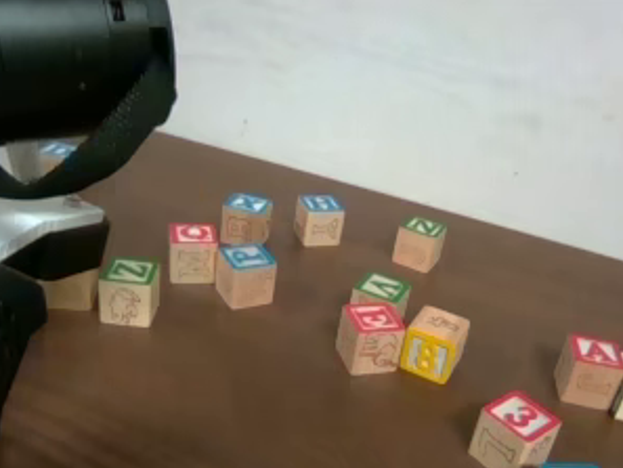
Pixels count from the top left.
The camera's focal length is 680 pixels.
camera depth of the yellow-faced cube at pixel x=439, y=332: 40 cm
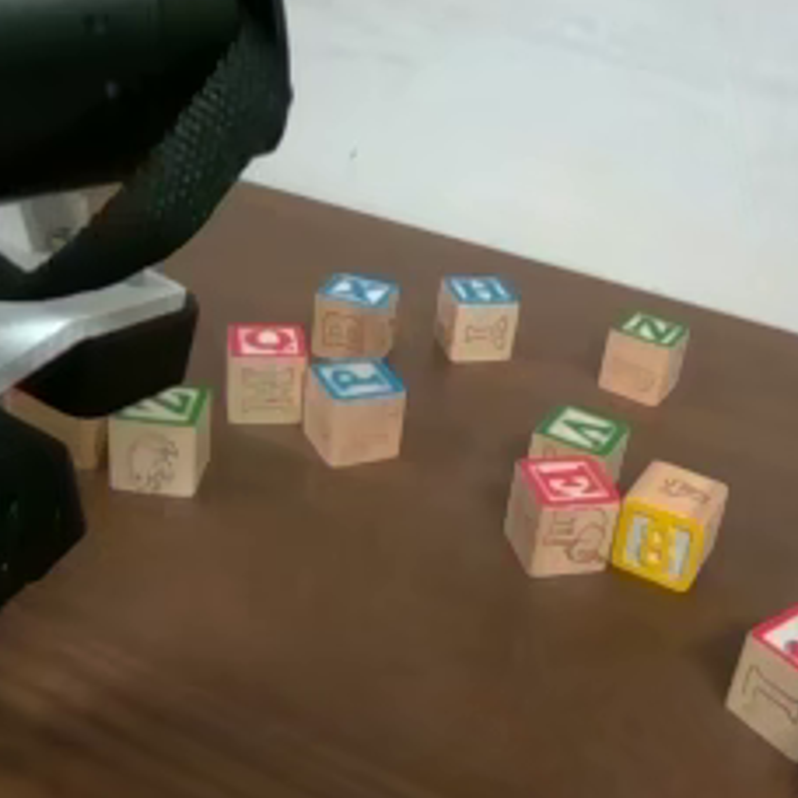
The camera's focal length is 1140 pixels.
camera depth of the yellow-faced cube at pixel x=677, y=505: 40 cm
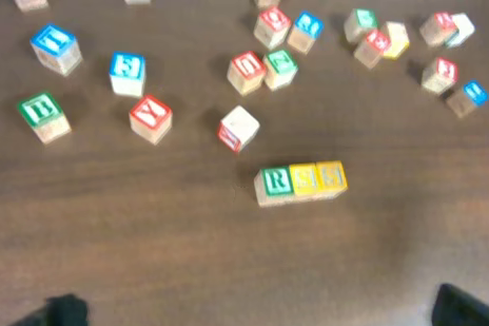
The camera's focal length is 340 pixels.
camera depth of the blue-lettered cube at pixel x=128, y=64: 35 cm
